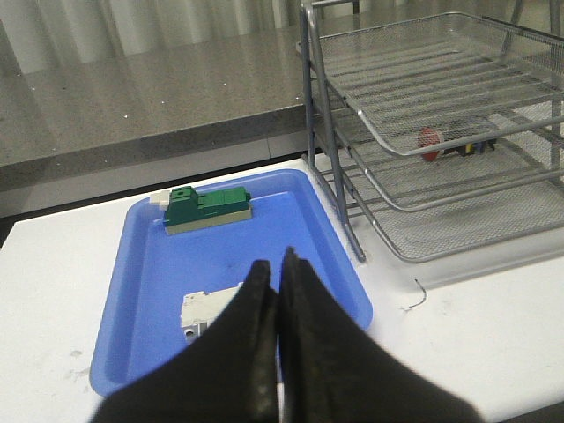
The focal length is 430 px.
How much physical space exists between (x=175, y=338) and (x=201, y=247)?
0.472 feet

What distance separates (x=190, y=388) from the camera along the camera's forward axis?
0.062 m

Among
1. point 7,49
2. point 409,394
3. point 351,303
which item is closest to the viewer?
point 409,394

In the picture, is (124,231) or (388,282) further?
(124,231)

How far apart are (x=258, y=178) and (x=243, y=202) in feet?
0.204

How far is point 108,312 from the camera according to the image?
1.458 ft

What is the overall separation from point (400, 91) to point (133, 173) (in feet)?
1.404

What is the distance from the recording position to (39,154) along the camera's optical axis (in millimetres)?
655

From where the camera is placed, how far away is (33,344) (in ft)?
1.513

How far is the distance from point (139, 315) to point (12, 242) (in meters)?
0.293

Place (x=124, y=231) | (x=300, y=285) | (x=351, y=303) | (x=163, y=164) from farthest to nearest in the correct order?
(x=163, y=164)
(x=124, y=231)
(x=351, y=303)
(x=300, y=285)

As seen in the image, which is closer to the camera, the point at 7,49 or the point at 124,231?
the point at 124,231

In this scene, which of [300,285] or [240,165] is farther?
[240,165]

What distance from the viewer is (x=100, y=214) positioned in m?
0.667

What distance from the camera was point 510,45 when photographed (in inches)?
21.19

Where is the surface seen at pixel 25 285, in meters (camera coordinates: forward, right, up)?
(0.546, -0.322, -0.118)

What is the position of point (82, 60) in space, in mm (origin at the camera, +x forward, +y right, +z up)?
(1179, -542, 356)

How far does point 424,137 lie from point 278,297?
327 millimetres

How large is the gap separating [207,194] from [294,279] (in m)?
0.515

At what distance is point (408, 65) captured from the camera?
1.914 ft

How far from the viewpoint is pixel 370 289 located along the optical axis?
461 mm

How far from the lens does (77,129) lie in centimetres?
72.8

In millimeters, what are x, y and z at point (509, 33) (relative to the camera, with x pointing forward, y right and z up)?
(547, 285, 199)
